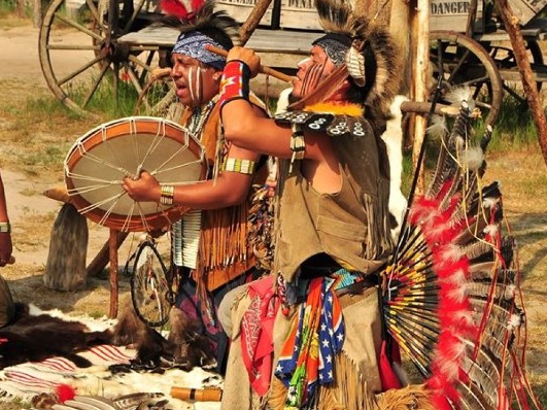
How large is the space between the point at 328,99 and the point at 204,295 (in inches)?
86.3

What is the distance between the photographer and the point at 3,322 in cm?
1157

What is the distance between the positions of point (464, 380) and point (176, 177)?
2.25m

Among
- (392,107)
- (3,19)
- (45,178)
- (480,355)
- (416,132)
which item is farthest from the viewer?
(3,19)

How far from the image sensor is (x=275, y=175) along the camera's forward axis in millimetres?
9672

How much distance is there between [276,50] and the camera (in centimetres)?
1967

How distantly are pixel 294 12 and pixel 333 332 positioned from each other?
43.3 ft

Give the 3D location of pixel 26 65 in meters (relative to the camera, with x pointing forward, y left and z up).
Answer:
(26.85, 2.65, 1.49)

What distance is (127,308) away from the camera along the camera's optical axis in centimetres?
1124

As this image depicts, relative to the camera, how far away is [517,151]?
19.5 meters

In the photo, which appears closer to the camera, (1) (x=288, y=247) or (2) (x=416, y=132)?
(1) (x=288, y=247)

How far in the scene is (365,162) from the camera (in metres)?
8.45

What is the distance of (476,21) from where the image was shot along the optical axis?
2007 cm

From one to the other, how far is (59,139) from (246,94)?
1157cm

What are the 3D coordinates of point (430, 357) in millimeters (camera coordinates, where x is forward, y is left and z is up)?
(8472, -529, -516)

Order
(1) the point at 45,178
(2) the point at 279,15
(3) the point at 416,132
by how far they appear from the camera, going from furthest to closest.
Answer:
(2) the point at 279,15 → (1) the point at 45,178 → (3) the point at 416,132

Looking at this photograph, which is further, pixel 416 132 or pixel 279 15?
pixel 279 15

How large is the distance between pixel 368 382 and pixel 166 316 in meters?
2.40

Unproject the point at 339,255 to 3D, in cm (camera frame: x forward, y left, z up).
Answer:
(840, -22, -17)

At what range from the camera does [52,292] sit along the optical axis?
41.9 feet

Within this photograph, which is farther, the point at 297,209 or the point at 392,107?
the point at 392,107

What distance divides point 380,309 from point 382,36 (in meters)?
0.95

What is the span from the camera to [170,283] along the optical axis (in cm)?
1069
